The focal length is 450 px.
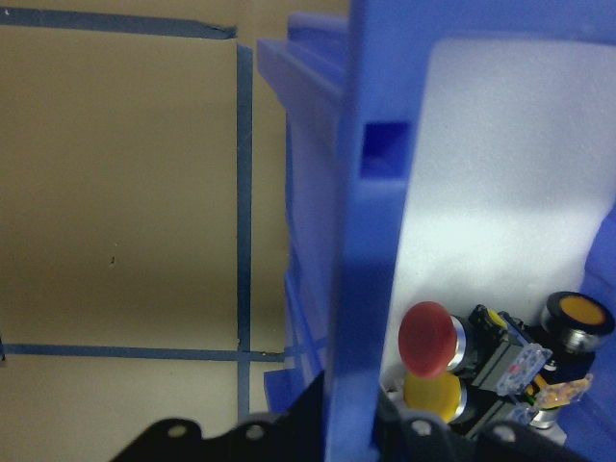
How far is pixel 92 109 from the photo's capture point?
0.288 m

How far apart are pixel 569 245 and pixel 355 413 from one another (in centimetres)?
22.7

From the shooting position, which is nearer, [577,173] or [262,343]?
[577,173]

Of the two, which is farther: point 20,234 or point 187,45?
point 20,234

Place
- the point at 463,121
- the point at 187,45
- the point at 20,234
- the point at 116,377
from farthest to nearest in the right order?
the point at 116,377 > the point at 20,234 > the point at 187,45 > the point at 463,121

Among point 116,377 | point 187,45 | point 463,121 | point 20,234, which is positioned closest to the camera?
point 463,121

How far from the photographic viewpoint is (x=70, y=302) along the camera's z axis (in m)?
0.340

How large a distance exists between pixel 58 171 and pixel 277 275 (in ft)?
0.551

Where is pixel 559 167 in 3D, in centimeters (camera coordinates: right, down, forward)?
(14.2, -3.6, 25.4)

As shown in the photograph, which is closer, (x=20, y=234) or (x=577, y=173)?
(x=577, y=173)

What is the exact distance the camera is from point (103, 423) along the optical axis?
38.4cm

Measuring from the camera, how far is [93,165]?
0.301 metres

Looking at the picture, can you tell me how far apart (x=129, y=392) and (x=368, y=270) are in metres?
0.346

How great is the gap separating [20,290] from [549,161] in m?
0.372

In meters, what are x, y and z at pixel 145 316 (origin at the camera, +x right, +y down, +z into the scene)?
(-0.129, 0.067, 0.346)

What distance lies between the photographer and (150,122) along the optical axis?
0.960 feet

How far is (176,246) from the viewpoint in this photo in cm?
32.6

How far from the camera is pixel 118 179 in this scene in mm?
306

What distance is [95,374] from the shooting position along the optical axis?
365mm

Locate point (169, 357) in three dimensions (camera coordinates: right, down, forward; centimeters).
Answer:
(-11.5, 10.3, 36.2)

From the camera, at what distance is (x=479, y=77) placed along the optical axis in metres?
0.220

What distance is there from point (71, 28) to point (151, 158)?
0.292ft

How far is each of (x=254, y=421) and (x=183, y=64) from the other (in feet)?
0.768
